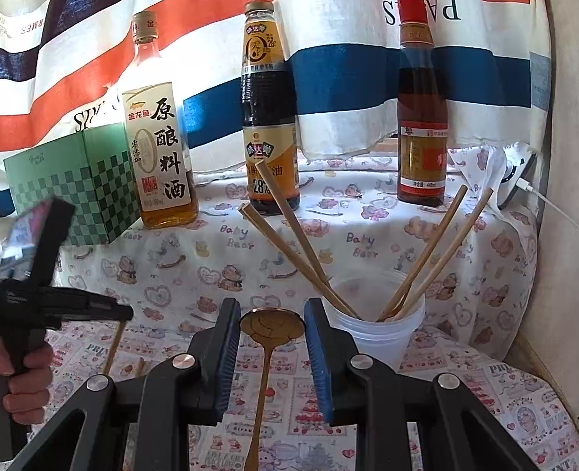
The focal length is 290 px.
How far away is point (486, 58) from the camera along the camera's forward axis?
0.728ft

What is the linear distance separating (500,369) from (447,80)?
349mm

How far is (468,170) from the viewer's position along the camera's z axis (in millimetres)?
350

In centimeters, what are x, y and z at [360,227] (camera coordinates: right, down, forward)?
(7.4, -0.8, 29.6)

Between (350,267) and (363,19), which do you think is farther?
(350,267)

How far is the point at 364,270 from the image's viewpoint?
308 mm

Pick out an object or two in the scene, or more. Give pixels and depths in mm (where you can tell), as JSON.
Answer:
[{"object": "gold spoon", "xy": [265, 366]}, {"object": "chopstick", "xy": [114, 345]}, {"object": "green checkered box", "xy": [78, 186], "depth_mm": 255}, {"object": "white plastic cup", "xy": [374, 329], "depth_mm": 218}]

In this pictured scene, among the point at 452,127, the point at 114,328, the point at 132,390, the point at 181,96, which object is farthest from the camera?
the point at 114,328

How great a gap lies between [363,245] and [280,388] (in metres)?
0.175

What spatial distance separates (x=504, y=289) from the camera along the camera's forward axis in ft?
1.061

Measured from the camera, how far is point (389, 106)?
0.304 m

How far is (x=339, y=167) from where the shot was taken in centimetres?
39.4

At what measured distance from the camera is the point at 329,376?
7.7 centimetres

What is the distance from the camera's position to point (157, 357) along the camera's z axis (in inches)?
12.39

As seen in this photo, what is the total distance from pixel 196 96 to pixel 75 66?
0.203 meters

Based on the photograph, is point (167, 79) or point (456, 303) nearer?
point (167, 79)

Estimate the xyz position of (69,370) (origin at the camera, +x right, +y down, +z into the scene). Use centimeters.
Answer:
(-28.4, 18.0, 26.9)

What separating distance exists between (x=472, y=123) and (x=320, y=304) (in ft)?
0.957
